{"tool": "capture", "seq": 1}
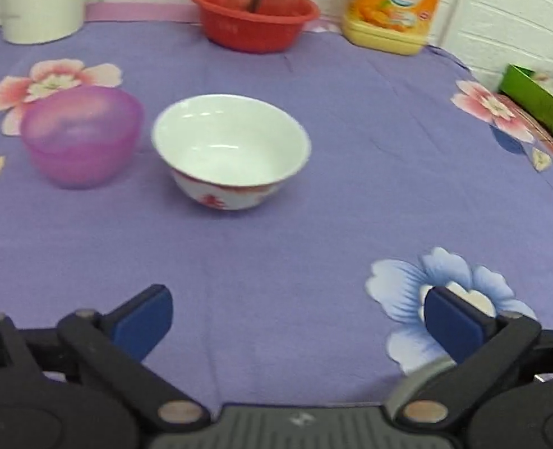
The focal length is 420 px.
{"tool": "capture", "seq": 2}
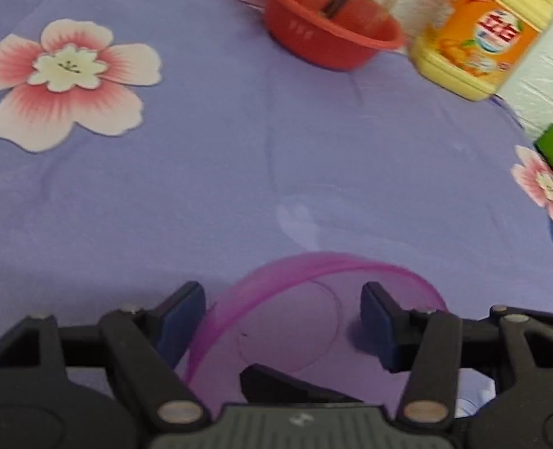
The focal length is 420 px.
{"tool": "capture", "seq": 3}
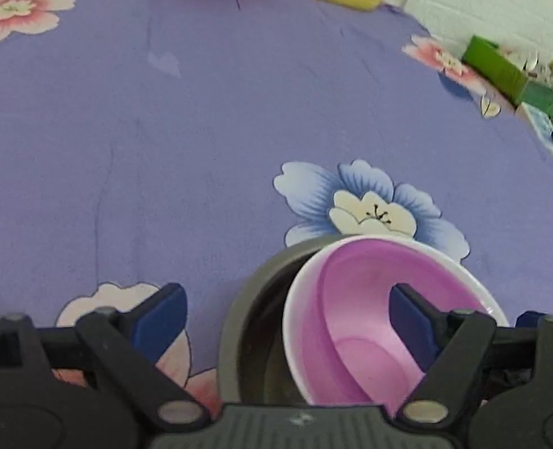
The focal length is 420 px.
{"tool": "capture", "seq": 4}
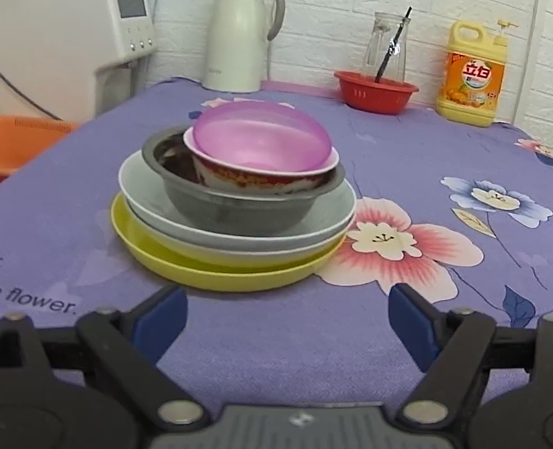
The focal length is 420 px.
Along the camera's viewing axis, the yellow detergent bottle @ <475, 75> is 826 mm out.
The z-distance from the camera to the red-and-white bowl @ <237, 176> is 260 mm.
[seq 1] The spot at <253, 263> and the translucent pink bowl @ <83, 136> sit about 193 mm from each other.
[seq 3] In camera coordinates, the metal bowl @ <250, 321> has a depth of 161 mm.
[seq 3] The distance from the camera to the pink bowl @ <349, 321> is 185 mm.
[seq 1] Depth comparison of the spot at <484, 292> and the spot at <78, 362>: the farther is the spot at <484, 292>.
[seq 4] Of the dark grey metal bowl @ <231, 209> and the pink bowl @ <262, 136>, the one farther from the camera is the pink bowl.
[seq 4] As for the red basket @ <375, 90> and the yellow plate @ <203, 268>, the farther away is the red basket.
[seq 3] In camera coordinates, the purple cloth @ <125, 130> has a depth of 278 mm.
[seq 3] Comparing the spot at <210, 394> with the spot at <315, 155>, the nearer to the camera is the spot at <210, 394>.
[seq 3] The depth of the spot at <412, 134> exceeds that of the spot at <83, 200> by 153 mm.
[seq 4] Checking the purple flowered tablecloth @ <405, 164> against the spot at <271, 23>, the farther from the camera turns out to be the spot at <271, 23>.
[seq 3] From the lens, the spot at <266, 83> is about 372 mm away.
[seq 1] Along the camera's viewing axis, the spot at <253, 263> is 287 mm out.
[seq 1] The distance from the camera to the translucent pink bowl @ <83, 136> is 336 mm.
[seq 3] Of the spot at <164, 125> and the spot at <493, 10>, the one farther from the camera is the spot at <493, 10>.
